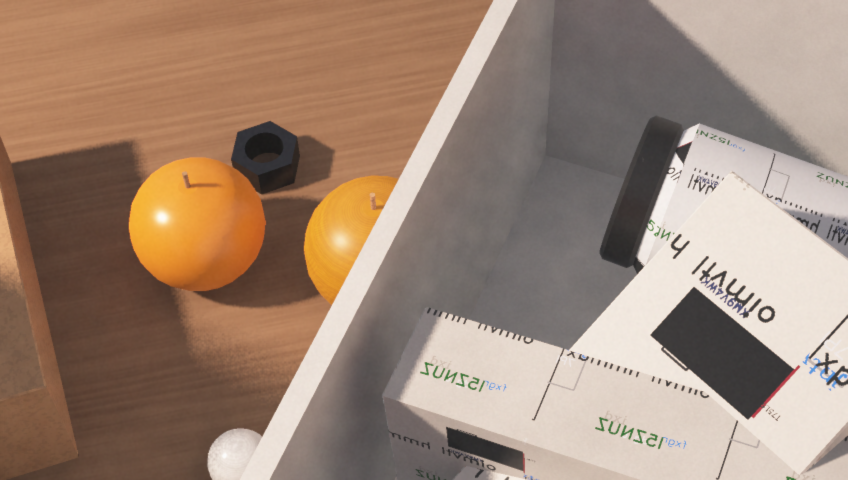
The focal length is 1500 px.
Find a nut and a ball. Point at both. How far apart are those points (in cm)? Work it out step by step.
Nut: at (266, 143), depth ≈ 80.1 cm
Ball: at (232, 453), depth ≈ 66.9 cm
Offset in the image plane ≈ 14.7 cm
Depth offset = 80.1 - 66.9 = 13.2 cm
Total distance = √(offset in the image plane² + depth offset²) = √(14.7² + 13.2²) = 19.8 cm
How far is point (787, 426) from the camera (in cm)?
52.2
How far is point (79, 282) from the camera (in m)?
0.761
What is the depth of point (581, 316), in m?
0.738
